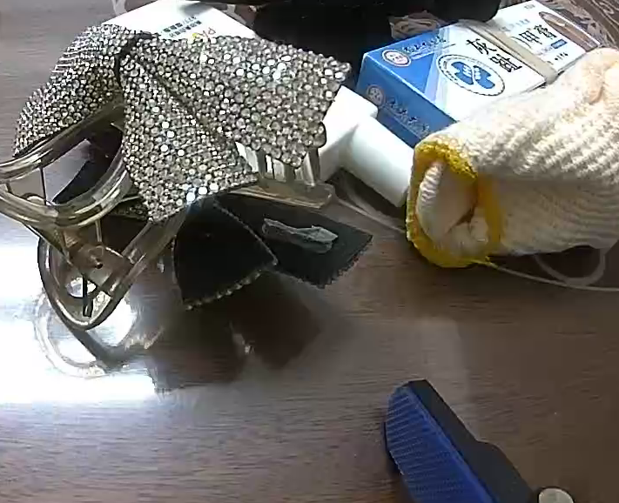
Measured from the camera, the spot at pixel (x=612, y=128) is 0.138 m away.
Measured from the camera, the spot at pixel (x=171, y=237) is 0.117 m away.
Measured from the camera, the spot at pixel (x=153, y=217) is 0.106 m away.
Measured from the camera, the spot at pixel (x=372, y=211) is 0.168 m away.
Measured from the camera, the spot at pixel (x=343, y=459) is 0.124 m away.
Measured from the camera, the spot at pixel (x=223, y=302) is 0.140 m away.
